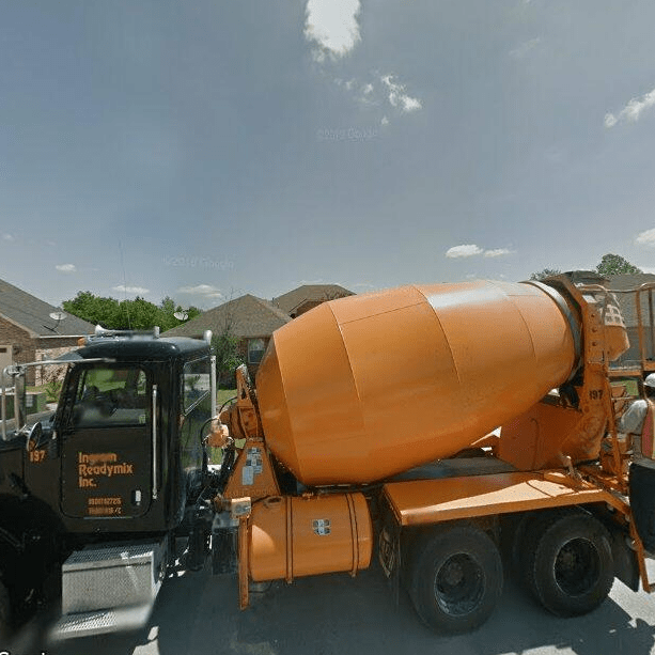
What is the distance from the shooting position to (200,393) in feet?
14.4

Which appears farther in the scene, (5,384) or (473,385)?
(473,385)

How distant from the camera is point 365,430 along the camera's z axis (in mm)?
3353

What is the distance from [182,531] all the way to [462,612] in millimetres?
2913

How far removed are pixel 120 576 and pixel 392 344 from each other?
3.18m

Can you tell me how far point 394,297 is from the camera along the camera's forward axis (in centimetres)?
383

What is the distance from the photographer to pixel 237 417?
13.4 feet

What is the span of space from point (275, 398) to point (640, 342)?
393cm

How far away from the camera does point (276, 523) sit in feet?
11.3

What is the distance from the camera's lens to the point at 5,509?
3.39 m

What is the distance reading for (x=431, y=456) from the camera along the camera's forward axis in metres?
3.67

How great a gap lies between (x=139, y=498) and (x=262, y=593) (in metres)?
1.49

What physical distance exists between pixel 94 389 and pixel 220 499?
162 cm

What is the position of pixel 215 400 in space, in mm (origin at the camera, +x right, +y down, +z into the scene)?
(-1493, 975, 4896)

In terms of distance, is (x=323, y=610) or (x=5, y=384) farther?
(x=323, y=610)

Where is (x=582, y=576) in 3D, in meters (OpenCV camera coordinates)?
(2.71, 2.64, 3.83)

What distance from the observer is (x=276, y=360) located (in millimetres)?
3627

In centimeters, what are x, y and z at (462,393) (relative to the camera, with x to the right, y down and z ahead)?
(128, 63, 346)

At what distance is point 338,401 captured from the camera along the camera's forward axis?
11.0 ft

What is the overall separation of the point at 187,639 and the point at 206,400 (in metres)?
2.38
